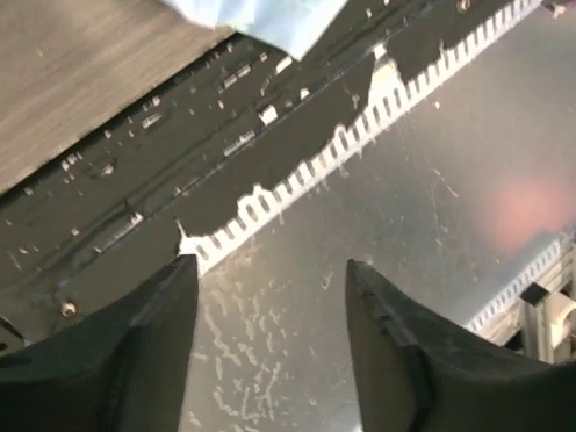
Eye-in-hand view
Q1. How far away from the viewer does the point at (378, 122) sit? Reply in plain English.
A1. Estimated at 0.385 metres.

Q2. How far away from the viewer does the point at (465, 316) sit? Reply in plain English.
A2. Estimated at 0.596 metres.

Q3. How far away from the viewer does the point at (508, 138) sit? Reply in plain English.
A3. Estimated at 0.490 metres.

